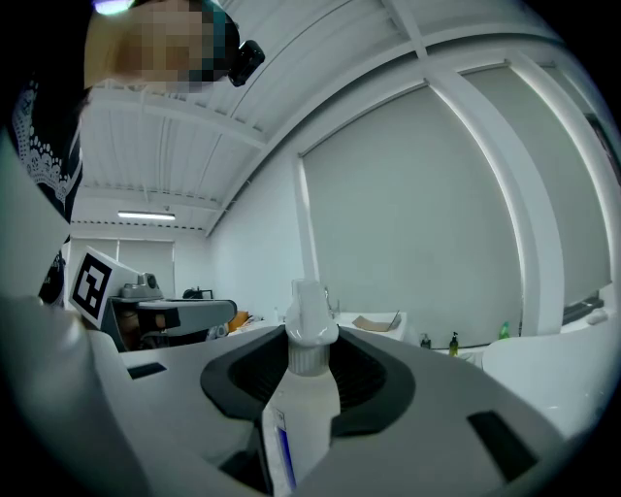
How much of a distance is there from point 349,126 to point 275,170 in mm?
1035

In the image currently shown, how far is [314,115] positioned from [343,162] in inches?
28.65

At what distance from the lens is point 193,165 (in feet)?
5.774

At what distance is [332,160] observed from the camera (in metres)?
1.371

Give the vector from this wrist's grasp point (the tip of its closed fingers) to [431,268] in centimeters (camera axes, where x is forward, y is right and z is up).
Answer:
(68.5, 78.2, -7.4)

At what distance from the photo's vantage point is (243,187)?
96.65 inches

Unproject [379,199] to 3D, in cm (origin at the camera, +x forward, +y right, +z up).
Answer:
(104.9, 53.1, 38.4)

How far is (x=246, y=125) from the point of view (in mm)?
1414

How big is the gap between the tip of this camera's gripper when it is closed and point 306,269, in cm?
122.1

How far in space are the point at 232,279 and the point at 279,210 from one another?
1800mm

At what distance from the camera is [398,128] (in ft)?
3.003

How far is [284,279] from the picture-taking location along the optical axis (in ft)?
4.822

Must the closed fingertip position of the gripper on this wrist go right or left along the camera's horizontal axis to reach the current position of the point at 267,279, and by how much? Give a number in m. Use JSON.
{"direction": "left", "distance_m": 0.525}

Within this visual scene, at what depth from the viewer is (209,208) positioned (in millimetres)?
2729

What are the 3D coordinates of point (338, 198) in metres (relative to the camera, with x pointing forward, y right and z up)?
(1.308, 0.246, 0.467)

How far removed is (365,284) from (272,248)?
3.549 feet

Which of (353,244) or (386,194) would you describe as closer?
(386,194)

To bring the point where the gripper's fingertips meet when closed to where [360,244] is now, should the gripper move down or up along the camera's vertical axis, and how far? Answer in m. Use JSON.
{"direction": "up", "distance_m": 0.091}

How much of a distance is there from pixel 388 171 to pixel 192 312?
1.324m

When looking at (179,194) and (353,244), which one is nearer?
(353,244)

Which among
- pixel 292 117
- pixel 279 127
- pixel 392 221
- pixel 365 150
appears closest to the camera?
pixel 392 221

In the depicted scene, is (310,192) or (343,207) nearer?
(343,207)

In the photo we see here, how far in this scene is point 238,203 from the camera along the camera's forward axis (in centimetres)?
254.7

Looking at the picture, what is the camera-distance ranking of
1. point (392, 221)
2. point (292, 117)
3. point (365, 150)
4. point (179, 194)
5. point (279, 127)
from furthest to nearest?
point (179, 194)
point (279, 127)
point (292, 117)
point (365, 150)
point (392, 221)

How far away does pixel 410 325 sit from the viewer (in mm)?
839

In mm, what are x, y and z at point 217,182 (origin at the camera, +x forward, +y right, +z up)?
(2315, -1738, 1221)

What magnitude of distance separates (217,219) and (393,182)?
3705 mm
